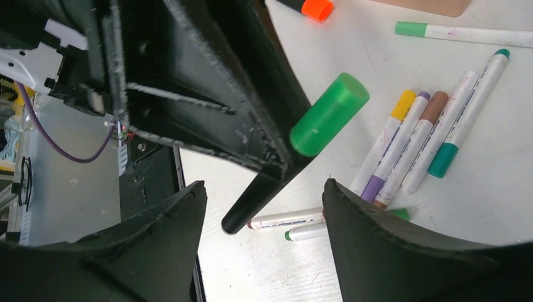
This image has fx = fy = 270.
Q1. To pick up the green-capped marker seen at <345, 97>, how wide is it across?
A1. 1.4cm

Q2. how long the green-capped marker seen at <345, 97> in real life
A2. 3.6cm

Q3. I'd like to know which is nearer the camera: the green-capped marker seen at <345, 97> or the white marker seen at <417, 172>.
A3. the green-capped marker

